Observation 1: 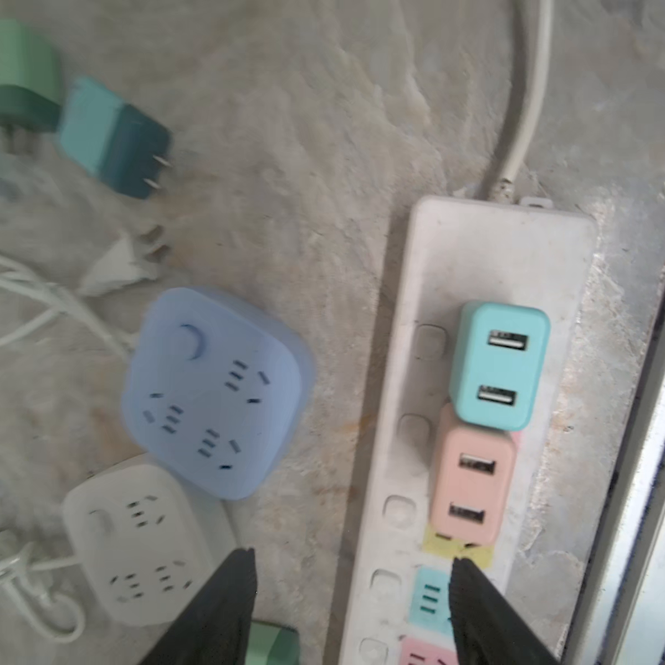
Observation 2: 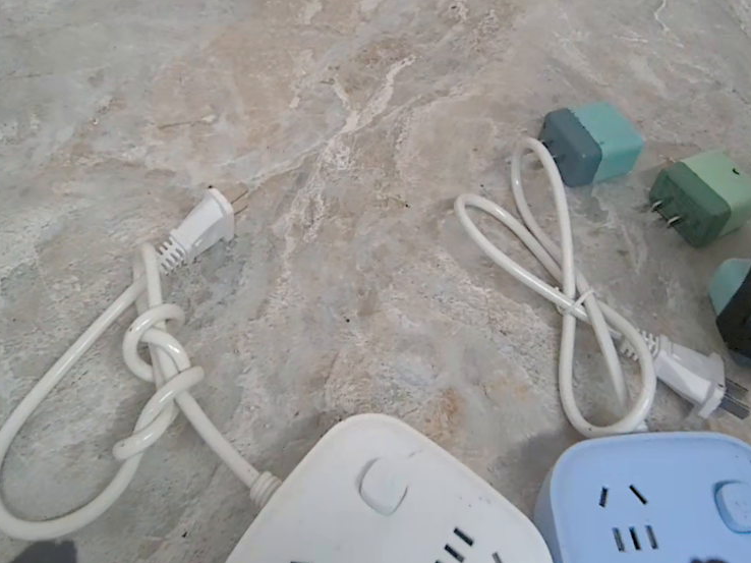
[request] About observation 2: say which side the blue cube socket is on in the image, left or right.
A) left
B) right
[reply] B)
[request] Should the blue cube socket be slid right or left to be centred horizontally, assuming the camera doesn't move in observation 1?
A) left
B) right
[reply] B)
